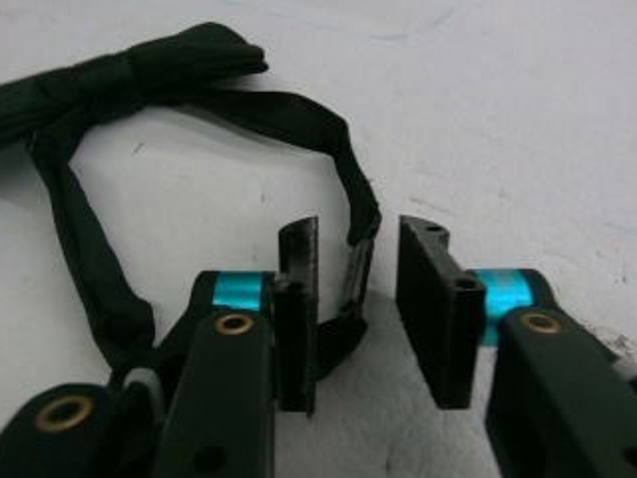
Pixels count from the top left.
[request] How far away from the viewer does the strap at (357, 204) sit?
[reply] 11.1 centimeters.
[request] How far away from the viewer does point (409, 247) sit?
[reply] 8.9 centimeters.
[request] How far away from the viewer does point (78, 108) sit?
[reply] 12.6 centimeters.
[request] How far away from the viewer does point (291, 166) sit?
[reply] 13.0 centimeters.
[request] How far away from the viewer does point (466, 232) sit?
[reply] 12.0 centimeters.
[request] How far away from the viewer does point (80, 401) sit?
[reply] 5.2 centimeters.
